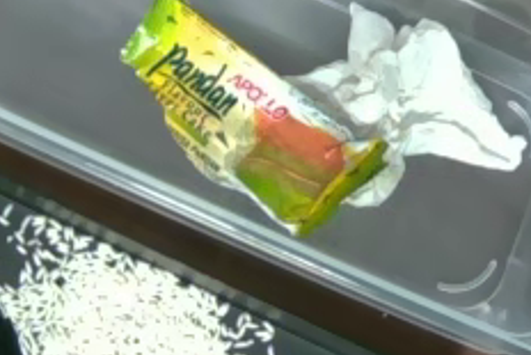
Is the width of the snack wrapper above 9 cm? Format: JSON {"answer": false}
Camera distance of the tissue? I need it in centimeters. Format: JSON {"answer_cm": 34.0}
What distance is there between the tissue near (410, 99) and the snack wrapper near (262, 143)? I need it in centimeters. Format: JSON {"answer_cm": 7.0}
